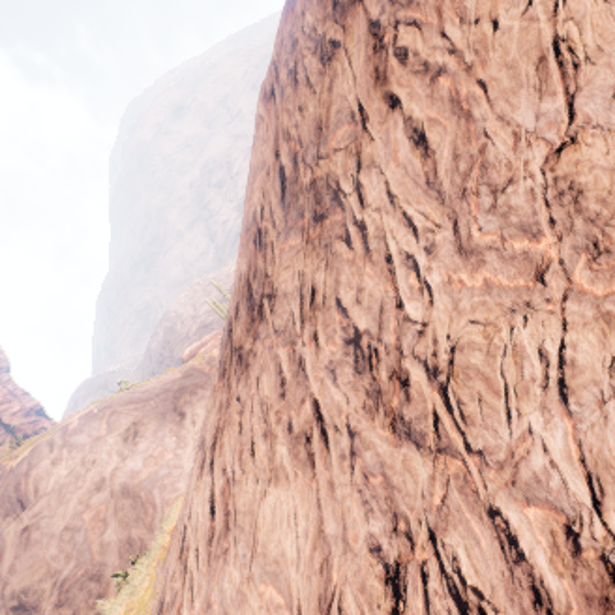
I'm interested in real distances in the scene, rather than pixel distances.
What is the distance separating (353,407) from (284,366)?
154cm

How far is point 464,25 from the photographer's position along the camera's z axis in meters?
3.83

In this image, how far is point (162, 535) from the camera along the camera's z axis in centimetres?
989

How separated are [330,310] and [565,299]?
97.8 inches

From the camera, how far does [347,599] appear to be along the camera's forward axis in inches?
148

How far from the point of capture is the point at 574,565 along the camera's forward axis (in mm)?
2334

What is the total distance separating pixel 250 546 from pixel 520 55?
440 centimetres

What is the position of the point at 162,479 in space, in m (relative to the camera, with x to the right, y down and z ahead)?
(-5.65, 7.00, 24.92)

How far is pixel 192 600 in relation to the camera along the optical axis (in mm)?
6121

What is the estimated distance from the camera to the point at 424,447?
342 cm

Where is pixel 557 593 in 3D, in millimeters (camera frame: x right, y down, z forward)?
(1084, 1243, 2377)

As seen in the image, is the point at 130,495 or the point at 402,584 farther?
the point at 130,495

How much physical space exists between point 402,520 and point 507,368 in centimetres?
116

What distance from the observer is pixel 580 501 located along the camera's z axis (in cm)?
240

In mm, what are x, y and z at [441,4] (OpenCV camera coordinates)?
(925, -2012, 4087)

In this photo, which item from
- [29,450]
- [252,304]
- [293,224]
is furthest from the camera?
[29,450]

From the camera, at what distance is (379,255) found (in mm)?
4377

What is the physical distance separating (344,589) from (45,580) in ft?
77.1

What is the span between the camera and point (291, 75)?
7.43 m

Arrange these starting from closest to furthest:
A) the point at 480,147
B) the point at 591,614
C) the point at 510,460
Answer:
1. the point at 591,614
2. the point at 510,460
3. the point at 480,147

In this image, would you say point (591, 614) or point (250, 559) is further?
point (250, 559)

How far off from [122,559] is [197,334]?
46.5m

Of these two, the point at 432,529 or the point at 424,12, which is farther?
the point at 424,12
